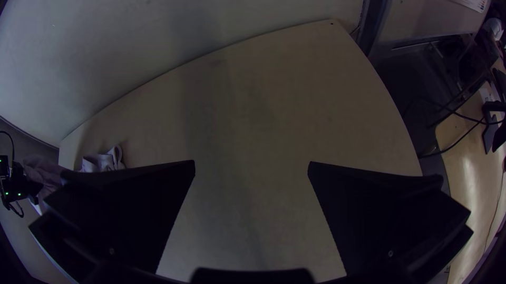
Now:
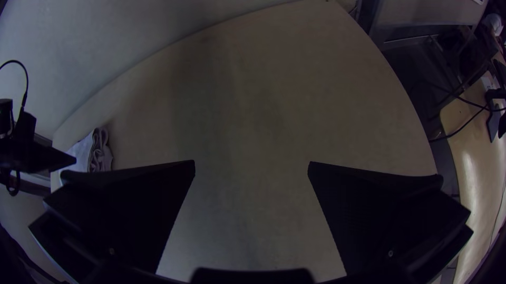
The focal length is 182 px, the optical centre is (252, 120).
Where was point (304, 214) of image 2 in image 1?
[306, 227]
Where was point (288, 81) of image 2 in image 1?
[294, 110]
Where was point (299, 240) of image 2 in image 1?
[301, 249]
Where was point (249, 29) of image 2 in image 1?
[257, 55]
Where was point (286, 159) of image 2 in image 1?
[291, 182]
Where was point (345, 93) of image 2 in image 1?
[345, 122]
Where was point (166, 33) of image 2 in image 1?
[176, 54]
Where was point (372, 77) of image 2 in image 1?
[370, 105]
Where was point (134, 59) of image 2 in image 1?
[143, 77]
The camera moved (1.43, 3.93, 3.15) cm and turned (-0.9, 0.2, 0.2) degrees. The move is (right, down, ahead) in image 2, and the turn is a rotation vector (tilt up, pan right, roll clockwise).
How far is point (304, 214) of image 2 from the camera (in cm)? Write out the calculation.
In image 1: (306, 227)
Lens distortion: too large to triangulate
Depth ≈ 20.4 cm
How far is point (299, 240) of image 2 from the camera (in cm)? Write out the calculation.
In image 1: (301, 249)
Lens distortion: too large to triangulate
Depth ≈ 19.2 cm
